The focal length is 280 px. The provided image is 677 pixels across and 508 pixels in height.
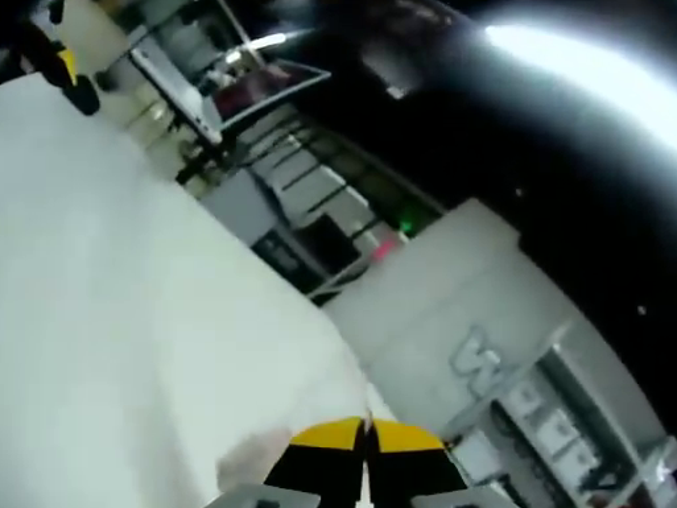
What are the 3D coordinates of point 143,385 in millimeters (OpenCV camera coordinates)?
(-158, 97, 163)

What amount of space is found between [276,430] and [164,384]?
6.09 inches

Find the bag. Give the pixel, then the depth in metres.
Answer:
[252, 461], 0.202 metres

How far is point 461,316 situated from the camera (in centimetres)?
253.2

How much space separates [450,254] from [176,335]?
287.1 centimetres

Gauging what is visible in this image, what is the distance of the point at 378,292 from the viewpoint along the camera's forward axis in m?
2.833

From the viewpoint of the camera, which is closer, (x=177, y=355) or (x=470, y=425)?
(x=177, y=355)

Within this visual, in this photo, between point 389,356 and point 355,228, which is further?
point 355,228

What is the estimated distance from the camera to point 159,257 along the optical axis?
1.024 feet

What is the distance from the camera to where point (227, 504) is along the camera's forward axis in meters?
0.043

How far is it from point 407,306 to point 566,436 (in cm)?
191.7

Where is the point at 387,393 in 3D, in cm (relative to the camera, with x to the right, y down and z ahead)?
(45.4, 132.0, 238.1)

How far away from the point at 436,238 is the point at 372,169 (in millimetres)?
2105

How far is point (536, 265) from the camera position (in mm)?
2493

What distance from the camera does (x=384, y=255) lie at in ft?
9.698

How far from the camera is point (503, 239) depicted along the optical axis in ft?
8.734

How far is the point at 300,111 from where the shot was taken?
18.056 ft

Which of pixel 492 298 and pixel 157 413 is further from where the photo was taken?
pixel 492 298
